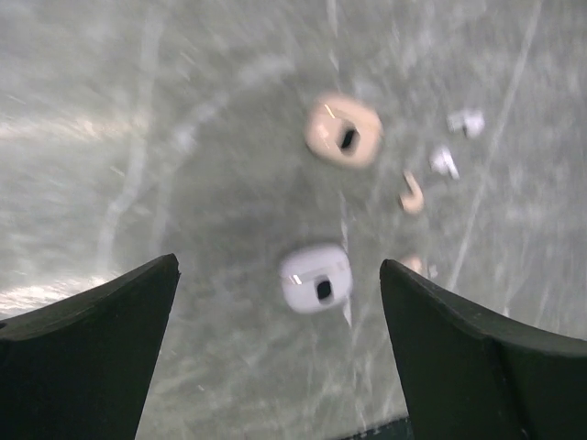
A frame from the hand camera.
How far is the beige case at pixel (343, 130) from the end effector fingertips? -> approximately 13.3 cm
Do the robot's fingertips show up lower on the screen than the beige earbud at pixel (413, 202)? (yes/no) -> yes
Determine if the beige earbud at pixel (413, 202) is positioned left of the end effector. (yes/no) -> no
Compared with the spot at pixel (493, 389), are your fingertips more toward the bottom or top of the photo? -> top
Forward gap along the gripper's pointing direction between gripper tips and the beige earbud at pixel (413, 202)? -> approximately 11.5 cm
